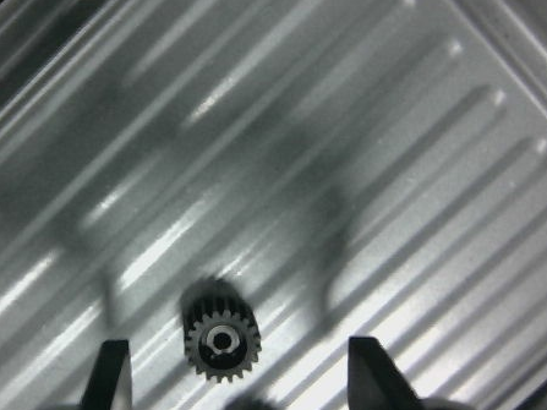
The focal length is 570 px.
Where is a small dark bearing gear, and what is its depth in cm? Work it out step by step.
Position in the image: (222, 331)
Endpoints: (222, 282), (222, 380)
Apparent size = 380 - 282 = 98 px
Actual size: about 2.7 cm
Depth = focal length * actual size / apparent size = 570 * 2.7 / 98 = 15.7 cm
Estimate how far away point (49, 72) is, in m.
0.16
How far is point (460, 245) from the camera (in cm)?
16.5
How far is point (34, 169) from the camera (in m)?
0.16
